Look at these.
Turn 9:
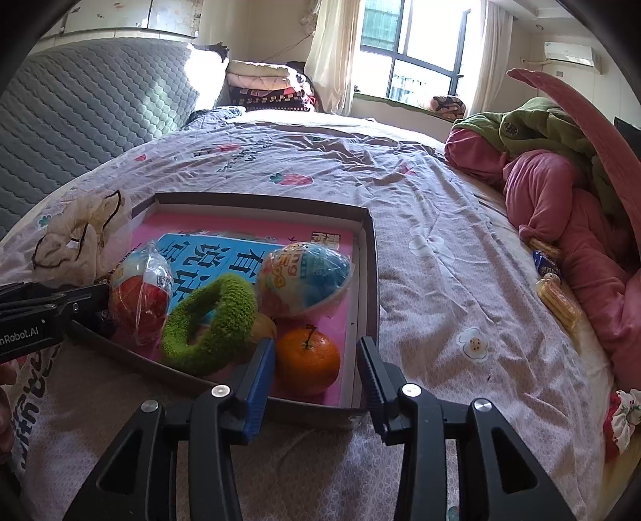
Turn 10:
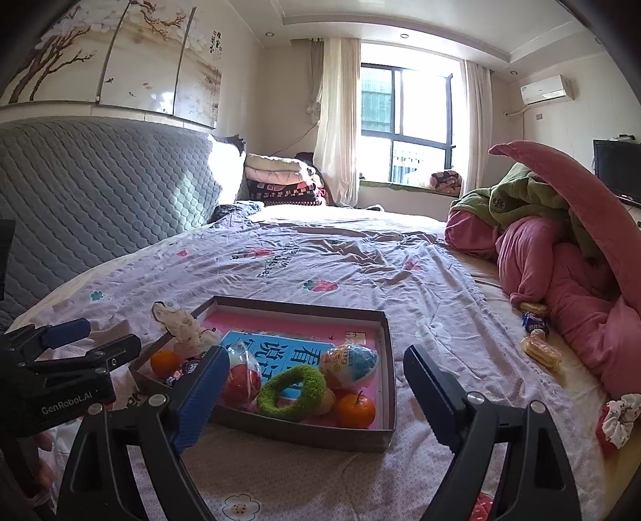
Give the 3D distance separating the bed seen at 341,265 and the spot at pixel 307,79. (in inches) 109.3
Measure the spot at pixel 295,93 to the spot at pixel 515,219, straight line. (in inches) 107.5
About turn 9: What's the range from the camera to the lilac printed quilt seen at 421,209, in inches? 14.2
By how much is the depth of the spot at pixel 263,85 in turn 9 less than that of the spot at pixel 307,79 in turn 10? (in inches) 33.7
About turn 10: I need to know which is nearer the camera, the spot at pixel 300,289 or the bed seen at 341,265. spot at pixel 300,289
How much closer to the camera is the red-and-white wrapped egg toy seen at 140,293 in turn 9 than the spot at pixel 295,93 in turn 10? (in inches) 83.8
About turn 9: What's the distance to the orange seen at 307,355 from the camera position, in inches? 4.6
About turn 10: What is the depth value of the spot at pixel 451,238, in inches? 33.7
